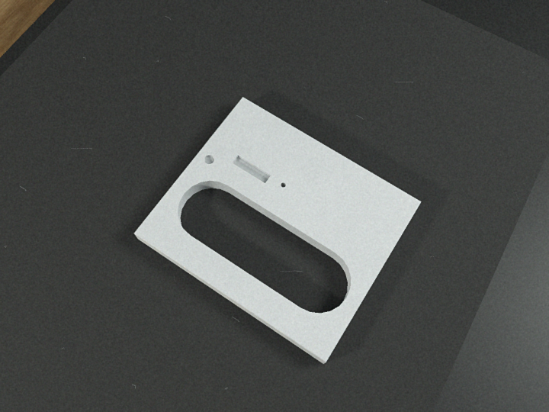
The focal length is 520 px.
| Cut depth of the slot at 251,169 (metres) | 0.003 |
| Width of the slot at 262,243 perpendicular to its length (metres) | 0.049 |
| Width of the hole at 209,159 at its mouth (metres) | 0.008 |
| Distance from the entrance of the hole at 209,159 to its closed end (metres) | 0.003 |
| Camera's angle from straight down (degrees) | 21 |
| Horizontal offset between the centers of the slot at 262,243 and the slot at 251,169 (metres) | 0.062 |
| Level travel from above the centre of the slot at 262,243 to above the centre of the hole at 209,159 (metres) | 0.082 |
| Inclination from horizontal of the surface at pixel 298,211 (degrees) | 0 |
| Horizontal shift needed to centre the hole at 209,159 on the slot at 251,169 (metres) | 0.035 |
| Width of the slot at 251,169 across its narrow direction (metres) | 0.008 |
